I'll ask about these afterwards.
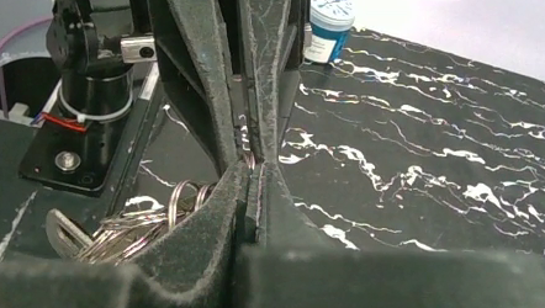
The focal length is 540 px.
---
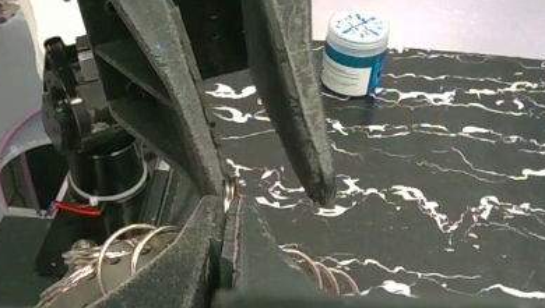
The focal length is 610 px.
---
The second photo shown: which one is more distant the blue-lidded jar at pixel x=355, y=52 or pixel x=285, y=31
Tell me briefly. Looks like the blue-lidded jar at pixel x=355, y=52.
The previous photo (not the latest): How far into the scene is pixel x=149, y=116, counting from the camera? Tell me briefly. The camera is 52.1 centimeters from pixel x=149, y=116.
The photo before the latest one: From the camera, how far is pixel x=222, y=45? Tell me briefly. 16.4 centimeters or so.
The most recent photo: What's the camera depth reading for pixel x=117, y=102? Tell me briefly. It's roughly 20.1 centimeters from the lens.
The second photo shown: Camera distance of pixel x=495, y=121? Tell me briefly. I'd say 63.0 centimeters.
